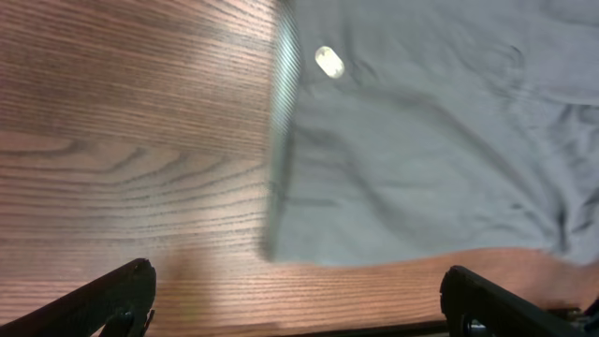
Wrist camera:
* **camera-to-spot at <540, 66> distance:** 297 mm.
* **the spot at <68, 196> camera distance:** 217 mm.
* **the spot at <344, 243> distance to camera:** 313 mm.
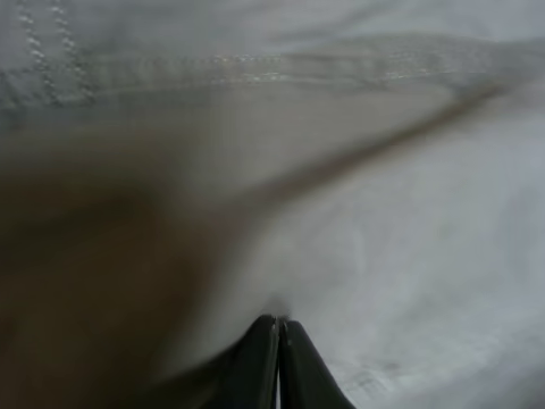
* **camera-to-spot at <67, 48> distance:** 109 mm.
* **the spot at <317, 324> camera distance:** 143 mm.
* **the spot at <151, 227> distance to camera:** 120 mm.
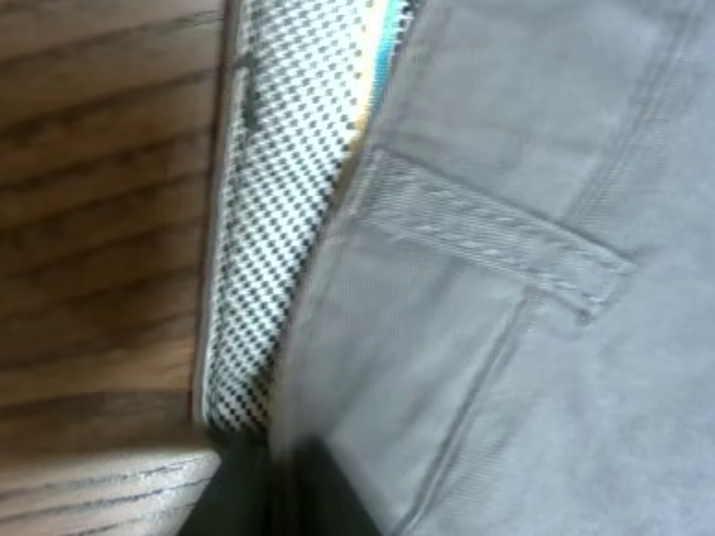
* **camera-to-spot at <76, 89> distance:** 78 mm.
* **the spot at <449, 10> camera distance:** 90 mm.
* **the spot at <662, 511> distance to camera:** 145 mm.
